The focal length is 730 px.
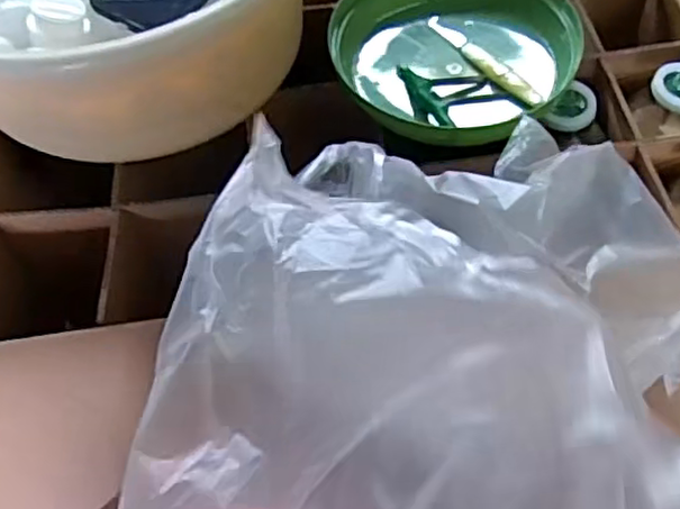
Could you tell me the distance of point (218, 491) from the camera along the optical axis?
0.24 m

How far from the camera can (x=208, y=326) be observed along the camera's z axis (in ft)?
0.83

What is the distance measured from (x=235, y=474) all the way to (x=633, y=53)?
59.7 centimetres

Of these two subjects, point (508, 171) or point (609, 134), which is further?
point (609, 134)

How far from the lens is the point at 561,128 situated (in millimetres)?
624

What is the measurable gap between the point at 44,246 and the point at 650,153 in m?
0.53

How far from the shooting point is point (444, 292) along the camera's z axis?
21.4 centimetres

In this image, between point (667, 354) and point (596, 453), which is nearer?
point (596, 453)

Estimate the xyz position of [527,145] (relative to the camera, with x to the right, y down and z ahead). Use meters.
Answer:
(0.128, -0.074, 0.483)

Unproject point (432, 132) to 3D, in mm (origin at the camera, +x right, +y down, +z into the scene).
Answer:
(79, -104, 611)

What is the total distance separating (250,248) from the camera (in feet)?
0.83

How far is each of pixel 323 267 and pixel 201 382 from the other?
0.06 meters

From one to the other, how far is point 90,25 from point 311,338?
0.44 metres

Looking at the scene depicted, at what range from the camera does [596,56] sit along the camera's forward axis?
2.203 ft

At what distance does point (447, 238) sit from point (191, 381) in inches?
3.86

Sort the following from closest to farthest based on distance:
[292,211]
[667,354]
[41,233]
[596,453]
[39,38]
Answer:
[596,453] → [292,211] → [667,354] → [39,38] → [41,233]

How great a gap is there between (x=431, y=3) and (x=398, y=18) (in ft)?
0.11

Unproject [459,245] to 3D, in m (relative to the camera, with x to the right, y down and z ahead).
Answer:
(0.038, -0.003, 0.232)

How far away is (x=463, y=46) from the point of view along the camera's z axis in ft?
2.23

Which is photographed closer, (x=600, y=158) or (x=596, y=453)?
(x=596, y=453)

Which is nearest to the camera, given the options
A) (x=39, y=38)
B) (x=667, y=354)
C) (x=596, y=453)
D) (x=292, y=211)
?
(x=596, y=453)

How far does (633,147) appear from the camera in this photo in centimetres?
61.1

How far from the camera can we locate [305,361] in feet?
0.79
